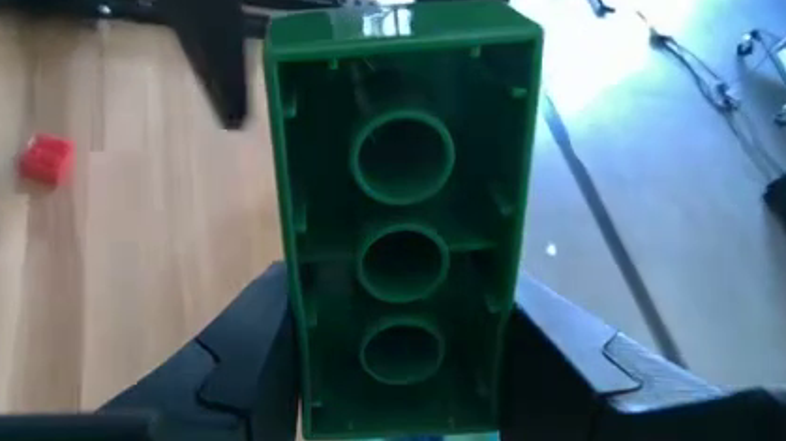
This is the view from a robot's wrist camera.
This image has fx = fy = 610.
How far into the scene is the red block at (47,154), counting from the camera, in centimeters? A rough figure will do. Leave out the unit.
50
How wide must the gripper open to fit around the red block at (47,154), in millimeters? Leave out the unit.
36
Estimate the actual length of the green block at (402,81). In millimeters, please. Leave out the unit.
65
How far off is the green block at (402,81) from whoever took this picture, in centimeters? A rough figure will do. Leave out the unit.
8
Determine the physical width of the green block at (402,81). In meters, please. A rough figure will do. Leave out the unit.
0.03
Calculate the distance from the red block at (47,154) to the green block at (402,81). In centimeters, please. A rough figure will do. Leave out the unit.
48
